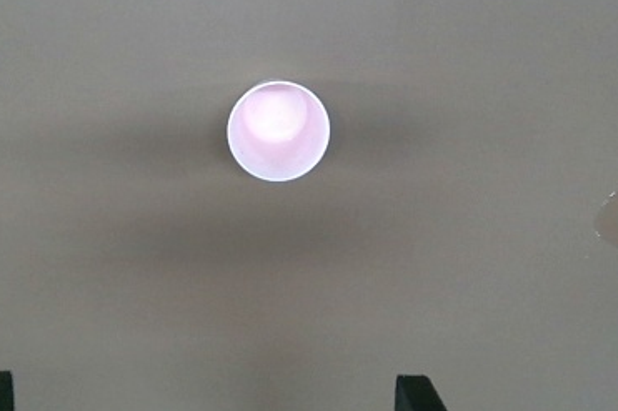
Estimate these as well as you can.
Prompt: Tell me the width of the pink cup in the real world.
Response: Approx. 8.6 cm.

